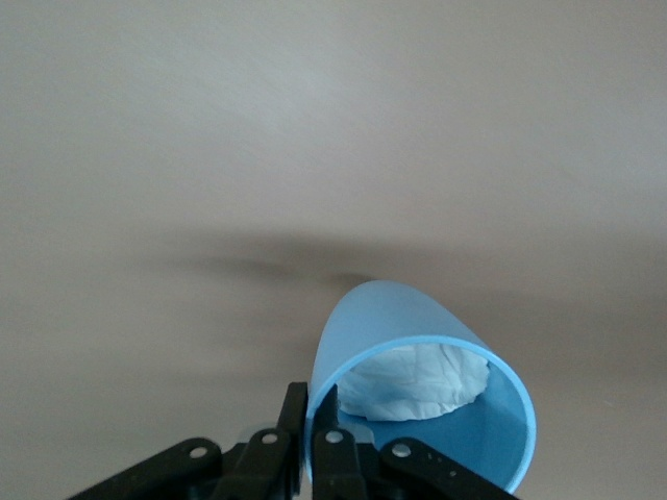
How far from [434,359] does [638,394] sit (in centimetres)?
27.8

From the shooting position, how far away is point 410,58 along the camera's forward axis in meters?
0.269

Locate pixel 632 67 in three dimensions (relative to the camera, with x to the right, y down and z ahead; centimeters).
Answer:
(20.8, -13.2, 28.3)

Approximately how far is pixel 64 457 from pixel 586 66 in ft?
1.580

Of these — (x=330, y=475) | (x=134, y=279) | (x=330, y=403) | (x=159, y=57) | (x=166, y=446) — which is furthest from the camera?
(x=166, y=446)

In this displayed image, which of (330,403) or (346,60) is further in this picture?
(346,60)

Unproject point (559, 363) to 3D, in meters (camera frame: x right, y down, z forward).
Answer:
(0.183, 0.089, 0.330)

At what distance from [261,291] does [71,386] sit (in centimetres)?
15.9

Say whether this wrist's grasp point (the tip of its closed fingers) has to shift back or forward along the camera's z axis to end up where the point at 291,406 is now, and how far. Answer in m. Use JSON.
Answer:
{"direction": "back", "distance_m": 0.024}

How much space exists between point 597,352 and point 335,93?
294 mm

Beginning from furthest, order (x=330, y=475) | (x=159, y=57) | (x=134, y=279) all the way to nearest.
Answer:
(x=134, y=279), (x=159, y=57), (x=330, y=475)

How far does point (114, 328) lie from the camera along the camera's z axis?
29.0cm

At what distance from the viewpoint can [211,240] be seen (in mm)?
283

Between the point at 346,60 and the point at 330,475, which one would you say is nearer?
the point at 330,475

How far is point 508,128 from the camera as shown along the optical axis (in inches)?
11.21

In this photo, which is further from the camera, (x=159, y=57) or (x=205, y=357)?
(x=205, y=357)

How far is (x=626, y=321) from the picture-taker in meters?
0.327

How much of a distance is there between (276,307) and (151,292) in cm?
8.9

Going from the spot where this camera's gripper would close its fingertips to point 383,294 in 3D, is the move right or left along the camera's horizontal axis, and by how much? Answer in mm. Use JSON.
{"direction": "right", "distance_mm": 33}

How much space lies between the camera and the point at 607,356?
333 millimetres

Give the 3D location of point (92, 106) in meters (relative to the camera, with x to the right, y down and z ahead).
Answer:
(-0.157, -0.095, 0.258)

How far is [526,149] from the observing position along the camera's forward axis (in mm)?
289

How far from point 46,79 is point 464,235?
0.297 meters

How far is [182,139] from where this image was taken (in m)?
0.267

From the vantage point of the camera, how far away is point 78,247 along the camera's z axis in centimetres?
27.6

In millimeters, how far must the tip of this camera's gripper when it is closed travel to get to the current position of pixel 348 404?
31

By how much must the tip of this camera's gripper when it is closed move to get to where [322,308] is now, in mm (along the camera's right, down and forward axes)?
(0, -22, 137)
